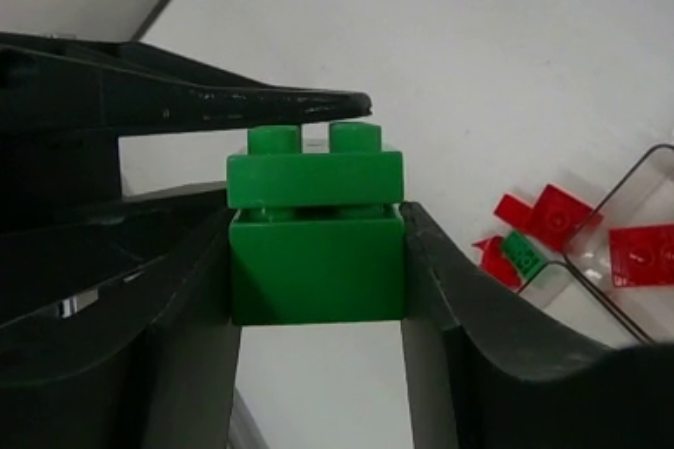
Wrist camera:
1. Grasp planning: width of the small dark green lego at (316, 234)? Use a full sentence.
For the small dark green lego at (316, 234), the width is 1.2 inches.
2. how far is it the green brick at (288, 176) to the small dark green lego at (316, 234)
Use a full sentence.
The small dark green lego at (316, 234) lies at a distance from the green brick at (288, 176) of about 0.5 inches.
